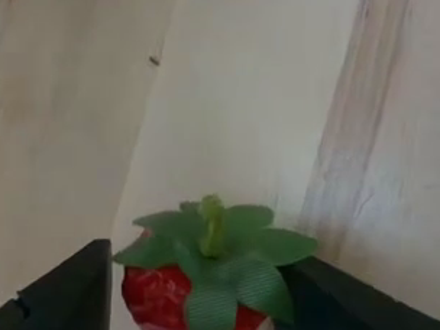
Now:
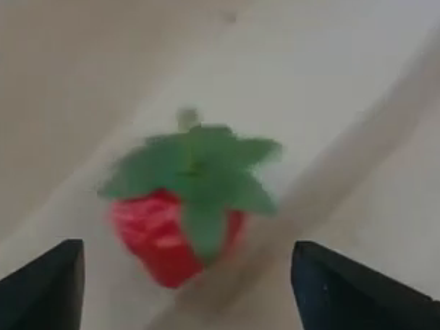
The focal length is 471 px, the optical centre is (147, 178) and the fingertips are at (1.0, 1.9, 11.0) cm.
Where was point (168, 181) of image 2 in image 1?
[183, 258]
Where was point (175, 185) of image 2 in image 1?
[189, 264]
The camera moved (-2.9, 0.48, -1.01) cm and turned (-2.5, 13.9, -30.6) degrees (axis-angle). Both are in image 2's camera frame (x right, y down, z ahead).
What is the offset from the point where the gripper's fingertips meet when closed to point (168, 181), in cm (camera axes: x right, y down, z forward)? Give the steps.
Match in image 1: (183, 258)
Lens distortion: small
Without the rotation = (183, 258) rotated by (2.5, -13.9, 30.6) degrees = (32, 216)
Shift in x = 32 - 168 = -136 px
Pixels from centre = 32 - 147 = -115 px
Depth = (focal length * move right - pixels from centre * move ahead) / shift = (471 * (-2.9) - (-115) * (-1.01)) / (-136) = (-1365.9 - 116.15) / (-136) = -1482.05 / (-136) = 10.9 cm
Right of the camera = (x - centre x) * depth / focal length = (168 - 147) * 10.9 / 471 = 0.5 cm
Down from the camera = (y - centre y) * depth / focal length = (181 - 178) * 10.9 / 471 = 0.1 cm
From the fingertips = (right, down, depth) - fingertips = (0.5, 0.1, 10.9) - (1.0, 1.9, 11.0) = (-0.5, -1.8, -0.1) cm
Between the fingers? maybe
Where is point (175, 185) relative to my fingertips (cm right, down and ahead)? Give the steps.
Match in image 1: (189, 264)
Lens distortion: small
Without the rotation = (189, 264) rotated by (2.5, -13.9, 30.6) degrees = (34, 224)
Shift in x = 34 - 175 = -141 px
Pixels from centre = 34 - 147 = -113 px
Depth = (focal length * move right - pixels from centre * move ahead) / shift = (471 * (-2.9) - (-113) * (-1.01)) / (-141) = (-1365.9 - 114.13) / (-141) = -1480.03 / (-141) = 10.5 cm
Right of the camera = (x - centre x) * depth / focal length = (175 - 147) * 10.5 / 471 = 0.6 cm
Down from the camera = (y - centre y) * depth / focal length = (185 - 178) * 10.5 / 471 = 0.2 cm
From the fingertips = (right, down, depth) - fingertips = (0.6, 0.2, 10.5) - (1.0, 1.9, 11.0) = (-0.4, -1.7, -0.5) cm
Between the fingers? maybe
